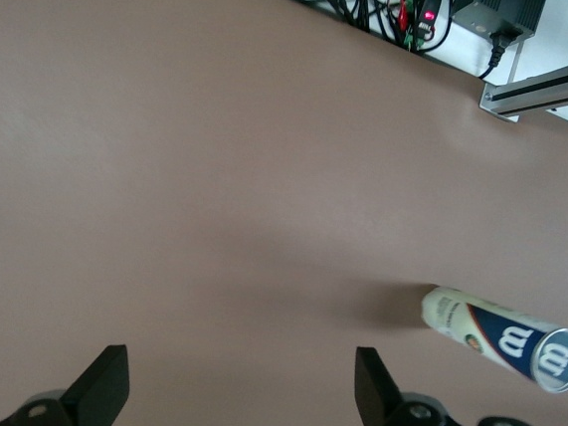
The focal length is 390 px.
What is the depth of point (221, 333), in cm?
55.4
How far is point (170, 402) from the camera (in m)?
0.543
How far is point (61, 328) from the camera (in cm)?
49.9
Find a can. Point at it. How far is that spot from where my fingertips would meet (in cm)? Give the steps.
Where the fingertips would meet: at (241, 370), depth ≈ 16.4 cm
Can: at (535, 348), depth ≈ 43.4 cm
Ahead = object depth − fingertip depth = 43.4 − 16.4 = 27.0 cm
Right of the fingertips ≈ 31.7 cm
Down from the fingertips ≈ 7.9 cm
Total distance = √(ahead² + right² + down²) = √(27.0² + 31.7² + 7.9²) = 42.4 cm
